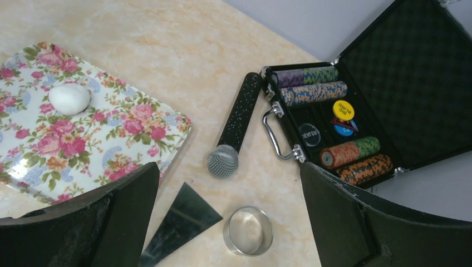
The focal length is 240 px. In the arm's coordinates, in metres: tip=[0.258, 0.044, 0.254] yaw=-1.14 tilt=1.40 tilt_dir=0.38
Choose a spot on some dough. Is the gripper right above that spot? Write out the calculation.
Dough: at (69, 95)
Going straight down, the gripper lands at: (180, 228)
Error right in the picture ≈ -0.190 m
Error up in the picture ≈ 0.174 m
Picture right, in the arm's axes = (cos(yaw), sin(yaw)) = (cos(-1.14), sin(-1.14)) = (0.418, -0.909)
Picture up, in the arm's axes = (-sin(yaw), cos(yaw)) = (0.909, 0.418)
Move = error right · picture right + error up · picture up = -0.190 · (0.418, -0.909) + 0.174 · (0.909, 0.418) = (0.079, 0.245) m
Target = tip + move = (0.258, 0.044) + (0.079, 0.245) = (0.337, 0.289) m
Distance to move = √(0.079² + 0.245²) = 0.257 m
Lined up (within 0.02 m)? 0.257 ≥ 0.02, so no
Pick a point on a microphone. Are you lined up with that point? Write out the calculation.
Microphone: at (221, 159)
Going straight down, the gripper lands at: (180, 228)
Error right in the picture ≈ 0.046 m
Error up in the picture ≈ 0.095 m
Picture right, in the arm's axes = (cos(yaw), sin(yaw)) = (cos(-1.14), sin(-1.14)) = (0.418, -0.909)
Picture up, in the arm's axes = (-sin(yaw), cos(yaw)) = (0.909, 0.418)
Move = error right · picture right + error up · picture up = 0.046 · (0.418, -0.909) + 0.095 · (0.909, 0.418) = (0.106, -0.002) m
Target = tip + move = (0.258, 0.044) + (0.106, -0.002) = (0.364, 0.042) m
Distance to move = √(0.106² + (-0.002)²) = 0.106 m
Lined up (within 0.02 m)? 0.106 ≥ 0.02, so no
